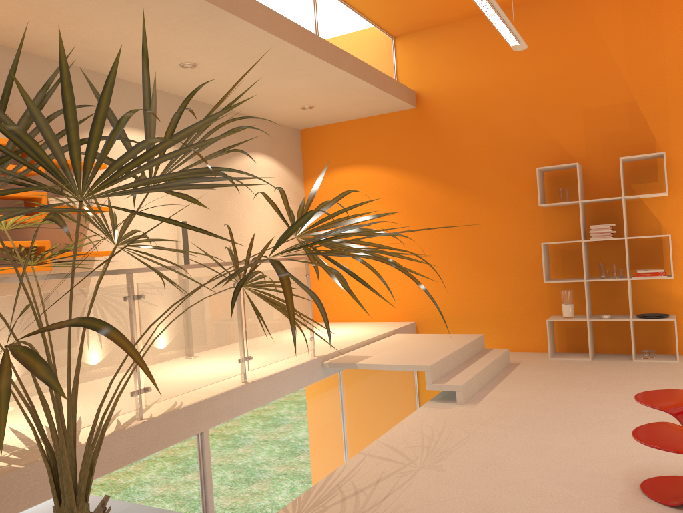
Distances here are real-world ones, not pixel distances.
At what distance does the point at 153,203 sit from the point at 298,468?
9.00 ft

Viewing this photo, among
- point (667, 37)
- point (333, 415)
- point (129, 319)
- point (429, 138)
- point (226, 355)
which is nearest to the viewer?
point (129, 319)

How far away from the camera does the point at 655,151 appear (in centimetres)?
598

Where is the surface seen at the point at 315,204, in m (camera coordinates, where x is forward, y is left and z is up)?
(7.89, 0.34, 0.70)

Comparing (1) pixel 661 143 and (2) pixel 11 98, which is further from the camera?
(1) pixel 661 143

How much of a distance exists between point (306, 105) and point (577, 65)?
9.70 feet

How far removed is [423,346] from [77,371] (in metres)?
3.90

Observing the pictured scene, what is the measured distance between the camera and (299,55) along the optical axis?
5027mm

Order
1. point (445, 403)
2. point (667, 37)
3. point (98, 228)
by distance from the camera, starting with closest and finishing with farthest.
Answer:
point (98, 228) → point (445, 403) → point (667, 37)

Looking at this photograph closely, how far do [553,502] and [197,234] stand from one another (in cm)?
433

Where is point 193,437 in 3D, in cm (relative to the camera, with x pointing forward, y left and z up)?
(385, 97, -117)

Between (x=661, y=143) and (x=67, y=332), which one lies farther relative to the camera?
(x=661, y=143)

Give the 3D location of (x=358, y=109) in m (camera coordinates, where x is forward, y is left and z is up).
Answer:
(7.05, -0.20, 1.75)

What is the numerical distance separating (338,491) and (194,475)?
119 cm

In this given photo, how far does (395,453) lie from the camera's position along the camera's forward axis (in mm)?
3643

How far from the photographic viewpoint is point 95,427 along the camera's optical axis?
2263 millimetres

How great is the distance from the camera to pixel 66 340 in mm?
3072

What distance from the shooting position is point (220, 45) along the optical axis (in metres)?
4.65

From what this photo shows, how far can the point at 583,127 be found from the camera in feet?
20.6

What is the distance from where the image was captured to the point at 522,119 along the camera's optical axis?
6.59m

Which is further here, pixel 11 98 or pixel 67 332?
pixel 11 98

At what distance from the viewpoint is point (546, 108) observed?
646 centimetres

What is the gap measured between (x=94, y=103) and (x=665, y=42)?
5476 mm
